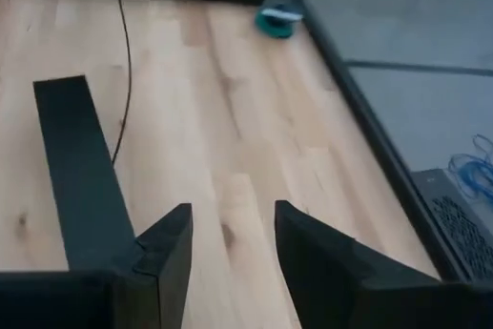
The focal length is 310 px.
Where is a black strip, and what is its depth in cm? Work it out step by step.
Location: (92, 214)
Edges: (51, 178), (112, 166)
Size in the image = sqrt((112 - 51)^2 + (178 - 166)^2) = 62 px
Actual size: about 5.1 cm
Distance = focal length * actual size / size in the image = 310 * 5.1 / 62 = 25.5 cm
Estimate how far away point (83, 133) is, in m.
0.292
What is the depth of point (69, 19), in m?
0.443
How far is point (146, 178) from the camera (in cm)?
32.0
